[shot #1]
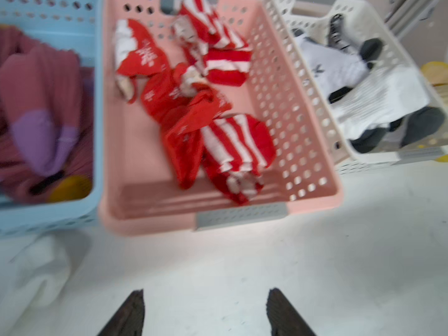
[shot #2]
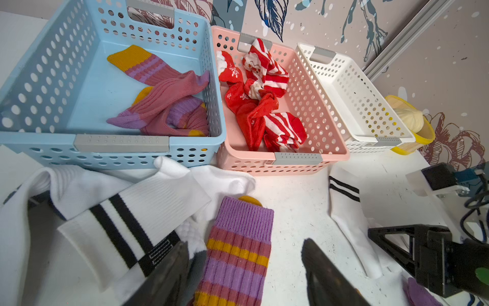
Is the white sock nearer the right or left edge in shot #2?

left

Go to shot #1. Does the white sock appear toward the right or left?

right

